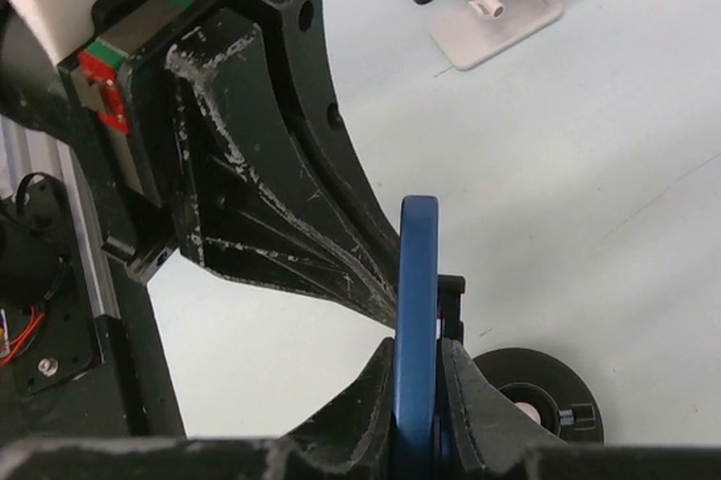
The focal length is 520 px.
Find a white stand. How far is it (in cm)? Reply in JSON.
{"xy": [480, 37], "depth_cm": 46.1}
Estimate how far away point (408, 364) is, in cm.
9.5
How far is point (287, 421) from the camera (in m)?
0.38
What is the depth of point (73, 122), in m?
0.13
